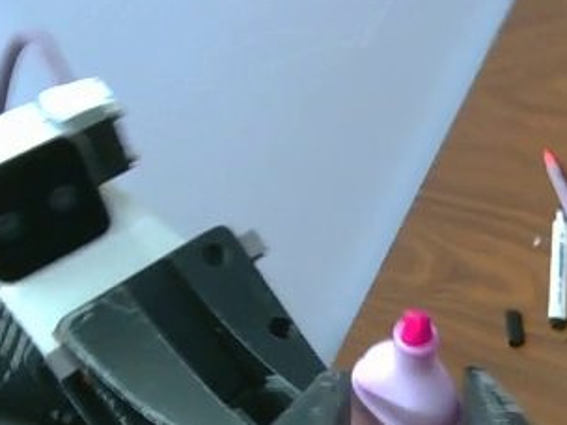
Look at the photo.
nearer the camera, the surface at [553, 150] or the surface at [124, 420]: The surface at [124, 420]
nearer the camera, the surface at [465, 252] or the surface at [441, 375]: The surface at [441, 375]
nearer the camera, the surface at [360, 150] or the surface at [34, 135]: The surface at [34, 135]
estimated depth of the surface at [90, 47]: 72 cm
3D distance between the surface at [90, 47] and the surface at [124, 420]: 56 cm
